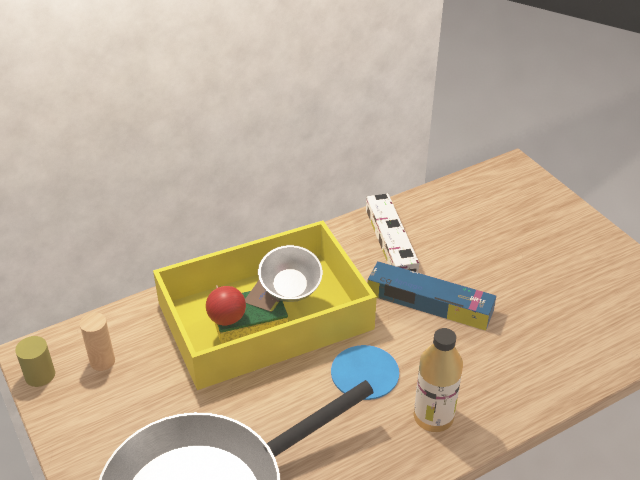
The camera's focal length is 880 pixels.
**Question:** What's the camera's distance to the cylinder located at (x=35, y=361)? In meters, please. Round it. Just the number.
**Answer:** 1.3

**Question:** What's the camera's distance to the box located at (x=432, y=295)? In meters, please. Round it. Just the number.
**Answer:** 1.4

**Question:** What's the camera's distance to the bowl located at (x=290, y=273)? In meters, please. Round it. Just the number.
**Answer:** 1.4

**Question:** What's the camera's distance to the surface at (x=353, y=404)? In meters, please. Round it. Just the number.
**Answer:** 1.2

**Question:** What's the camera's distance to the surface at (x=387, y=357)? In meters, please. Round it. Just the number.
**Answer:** 1.4

